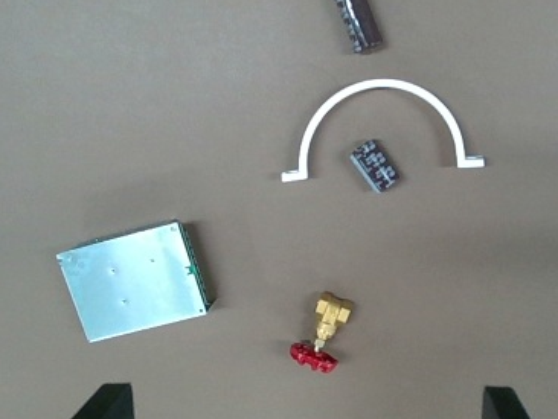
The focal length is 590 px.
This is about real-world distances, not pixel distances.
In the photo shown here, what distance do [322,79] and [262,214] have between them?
0.150m

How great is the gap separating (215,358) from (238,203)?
175mm

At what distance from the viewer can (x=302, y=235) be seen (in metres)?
0.617

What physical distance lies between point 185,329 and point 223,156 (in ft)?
0.639

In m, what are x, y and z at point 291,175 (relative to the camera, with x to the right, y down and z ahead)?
(0.014, -0.033, 0.581)

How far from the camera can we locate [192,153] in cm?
61.5

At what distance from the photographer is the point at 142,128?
24.28 inches

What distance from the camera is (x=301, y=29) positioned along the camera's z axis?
575mm

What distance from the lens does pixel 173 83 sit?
60.3 cm

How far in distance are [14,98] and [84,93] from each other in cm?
7.3

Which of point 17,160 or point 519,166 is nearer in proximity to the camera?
point 519,166

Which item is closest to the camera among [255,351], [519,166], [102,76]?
[519,166]

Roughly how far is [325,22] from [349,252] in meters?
0.233

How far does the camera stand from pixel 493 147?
1.874ft

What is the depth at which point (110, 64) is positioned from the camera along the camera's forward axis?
60.7cm

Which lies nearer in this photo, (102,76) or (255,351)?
(102,76)

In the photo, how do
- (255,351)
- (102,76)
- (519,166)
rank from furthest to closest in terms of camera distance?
1. (255,351)
2. (102,76)
3. (519,166)

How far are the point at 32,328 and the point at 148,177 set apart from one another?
217 millimetres

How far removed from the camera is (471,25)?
551 mm

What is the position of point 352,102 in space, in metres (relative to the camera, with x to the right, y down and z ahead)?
(0.074, -0.106, 0.582)

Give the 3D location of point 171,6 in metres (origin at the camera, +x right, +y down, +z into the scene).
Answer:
(-0.104, -0.199, 0.588)

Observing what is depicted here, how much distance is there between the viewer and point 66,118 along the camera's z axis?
625 millimetres

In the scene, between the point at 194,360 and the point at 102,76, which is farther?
the point at 194,360
